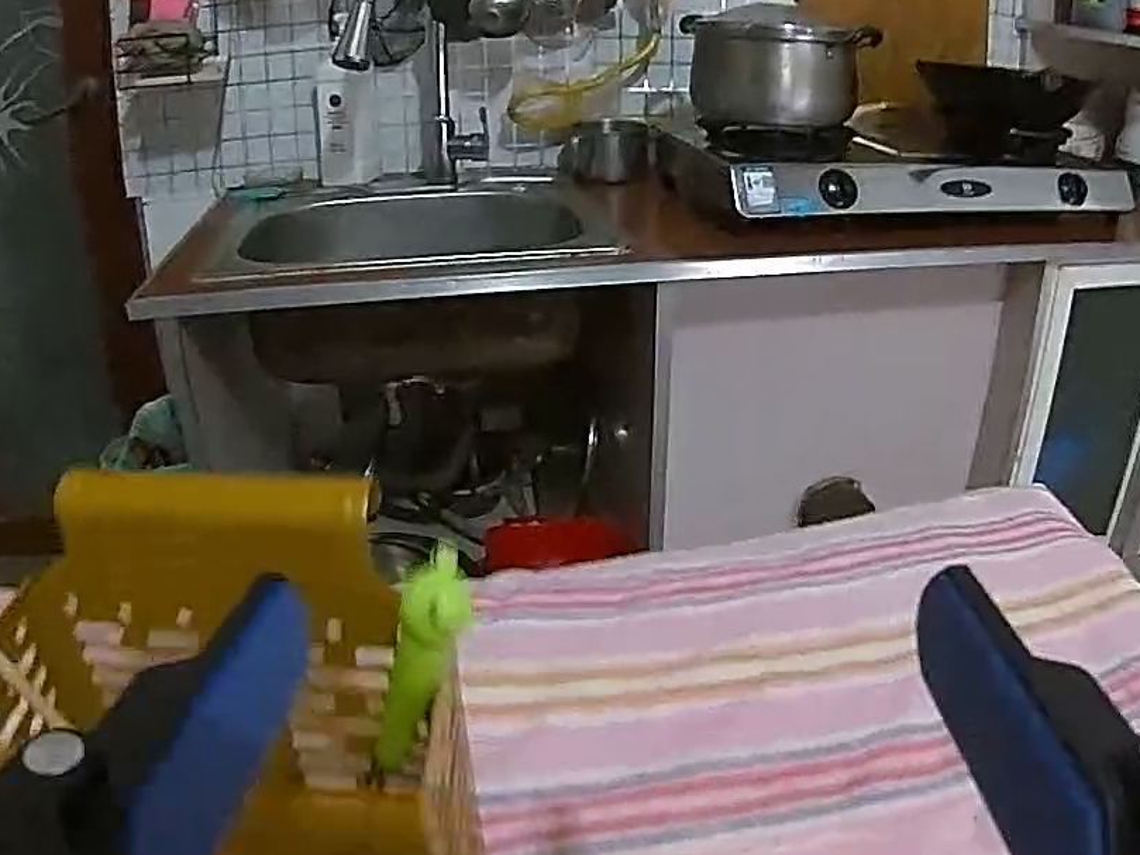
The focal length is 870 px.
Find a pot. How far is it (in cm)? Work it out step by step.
Location: (764, 68)
Edge pixels: (692, 61), (858, 70)
Size in pixels = √((858 − 692)² + (70 − 61)²) = 166 px
Physical size ≈ 23.5 cm
Distance = focal length × physical size / size in pixels = 870 × 23.5 / 166 = 123.2 cm
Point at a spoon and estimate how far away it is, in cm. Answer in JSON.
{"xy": [499, 10], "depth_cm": 125.6}
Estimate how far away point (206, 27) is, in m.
1.281
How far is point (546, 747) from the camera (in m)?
0.332
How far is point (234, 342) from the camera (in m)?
1.082
